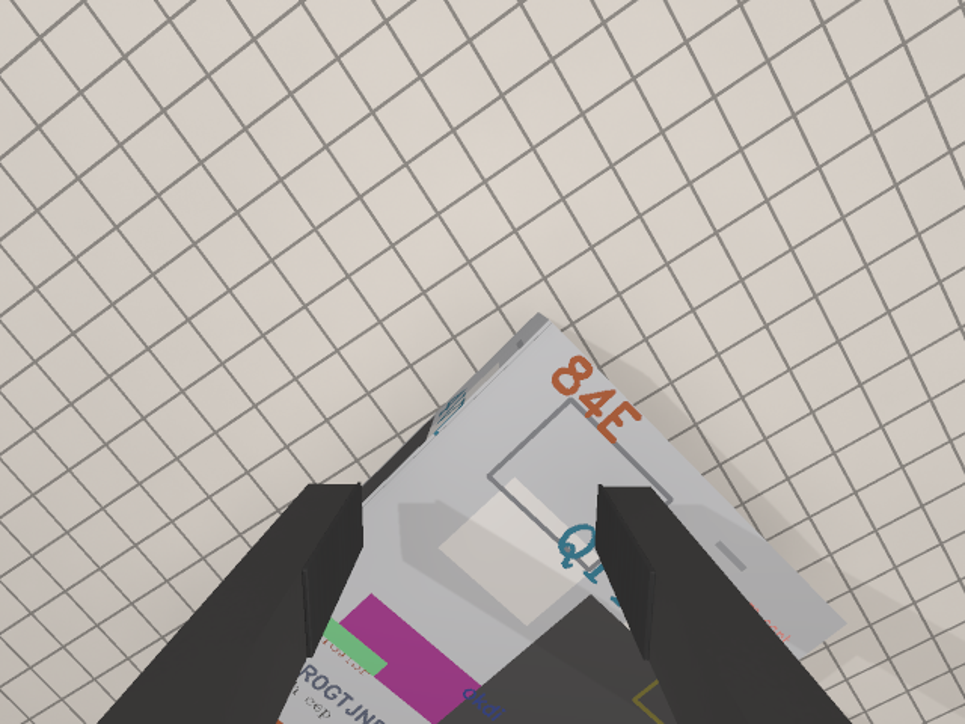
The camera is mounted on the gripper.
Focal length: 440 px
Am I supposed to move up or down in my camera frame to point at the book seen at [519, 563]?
down
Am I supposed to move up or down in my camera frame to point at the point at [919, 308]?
up
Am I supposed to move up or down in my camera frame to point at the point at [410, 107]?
up
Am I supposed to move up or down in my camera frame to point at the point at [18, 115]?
up
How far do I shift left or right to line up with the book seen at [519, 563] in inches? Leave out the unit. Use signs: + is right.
+0.5
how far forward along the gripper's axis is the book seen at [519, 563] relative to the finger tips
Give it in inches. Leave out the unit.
0.6
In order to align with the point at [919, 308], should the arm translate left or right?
right
